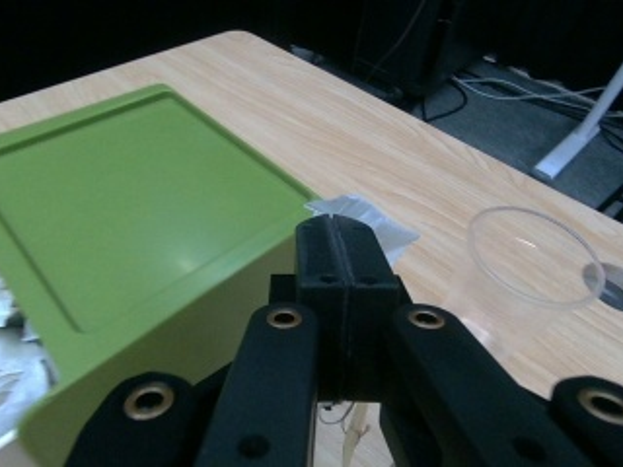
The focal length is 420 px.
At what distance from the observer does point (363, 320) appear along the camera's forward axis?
0.08 metres

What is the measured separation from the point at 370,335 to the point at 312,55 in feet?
6.41

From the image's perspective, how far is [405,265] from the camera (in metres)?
0.34

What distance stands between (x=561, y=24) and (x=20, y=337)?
7.012 feet

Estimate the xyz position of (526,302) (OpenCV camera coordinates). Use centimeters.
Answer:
(10.3, 3.3, 21.0)

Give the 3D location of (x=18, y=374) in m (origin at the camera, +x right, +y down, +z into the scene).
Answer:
(-0.142, 0.068, 0.196)

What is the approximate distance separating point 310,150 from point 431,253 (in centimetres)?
16.0

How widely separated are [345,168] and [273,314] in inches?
13.78

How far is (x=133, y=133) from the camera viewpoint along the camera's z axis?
21.1 centimetres

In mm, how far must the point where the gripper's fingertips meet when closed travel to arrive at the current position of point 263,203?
80

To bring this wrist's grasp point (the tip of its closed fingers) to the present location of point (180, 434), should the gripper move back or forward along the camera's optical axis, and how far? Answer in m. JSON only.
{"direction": "back", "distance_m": 0.061}

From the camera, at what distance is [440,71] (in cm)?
158.5

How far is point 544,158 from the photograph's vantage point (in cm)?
147.0

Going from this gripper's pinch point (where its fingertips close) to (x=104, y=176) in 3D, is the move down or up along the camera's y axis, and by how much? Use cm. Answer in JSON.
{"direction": "up", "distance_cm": 3.3}

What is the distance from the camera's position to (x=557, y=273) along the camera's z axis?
0.26 meters

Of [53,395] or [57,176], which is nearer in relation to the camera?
[53,395]

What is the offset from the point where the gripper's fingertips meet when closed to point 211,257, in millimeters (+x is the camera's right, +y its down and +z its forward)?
(-41, 3, 49)

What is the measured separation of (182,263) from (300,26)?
1836 mm

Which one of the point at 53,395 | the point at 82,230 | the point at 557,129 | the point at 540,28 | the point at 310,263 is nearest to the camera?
the point at 310,263

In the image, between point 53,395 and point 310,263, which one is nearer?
point 310,263

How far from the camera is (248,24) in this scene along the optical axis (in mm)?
1420

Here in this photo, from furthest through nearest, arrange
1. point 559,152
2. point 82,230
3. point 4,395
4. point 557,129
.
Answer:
point 557,129 > point 559,152 > point 4,395 > point 82,230

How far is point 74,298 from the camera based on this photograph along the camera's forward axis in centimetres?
14.2

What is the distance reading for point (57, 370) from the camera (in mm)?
121

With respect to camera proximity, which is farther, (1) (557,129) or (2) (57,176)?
(1) (557,129)

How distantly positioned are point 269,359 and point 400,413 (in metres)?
0.03

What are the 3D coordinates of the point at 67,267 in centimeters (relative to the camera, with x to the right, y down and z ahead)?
(-9.0, 1.3, 15.0)
